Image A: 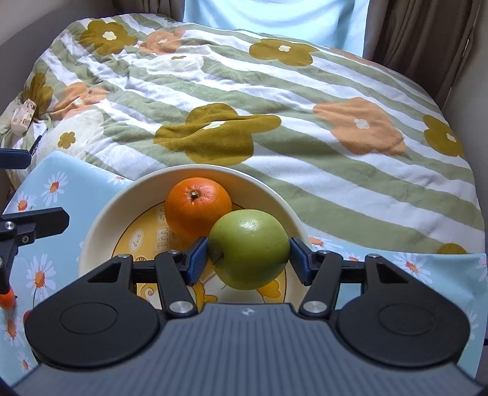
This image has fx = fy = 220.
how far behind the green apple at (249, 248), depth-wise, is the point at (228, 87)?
Roughly 55.1 cm.

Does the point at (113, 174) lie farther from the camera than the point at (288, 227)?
Yes.

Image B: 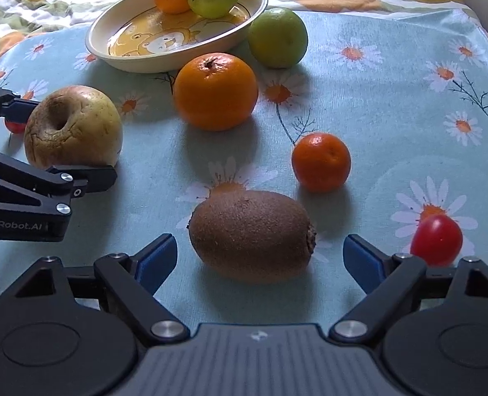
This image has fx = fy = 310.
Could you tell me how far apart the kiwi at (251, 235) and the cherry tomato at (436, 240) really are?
Roughly 10.4 cm.

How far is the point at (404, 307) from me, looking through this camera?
Roughly 7.0 cm.

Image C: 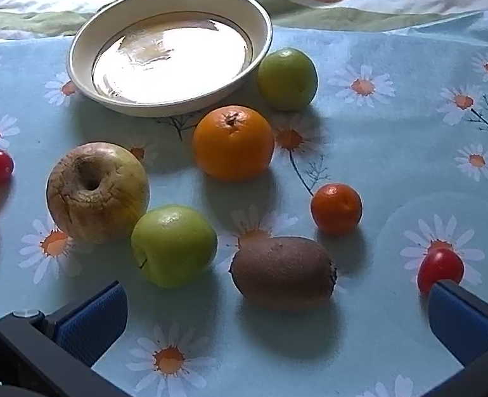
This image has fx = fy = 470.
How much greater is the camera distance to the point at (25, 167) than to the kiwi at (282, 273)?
Roughly 10.3 cm.

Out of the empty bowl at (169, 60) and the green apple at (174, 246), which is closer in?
The green apple.

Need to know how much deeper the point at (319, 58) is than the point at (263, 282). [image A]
Roughly 64.1 cm.

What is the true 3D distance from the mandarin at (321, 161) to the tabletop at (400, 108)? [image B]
Roughly 10.9 cm.

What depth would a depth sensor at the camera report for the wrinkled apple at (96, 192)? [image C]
Roughly 30.4 cm.

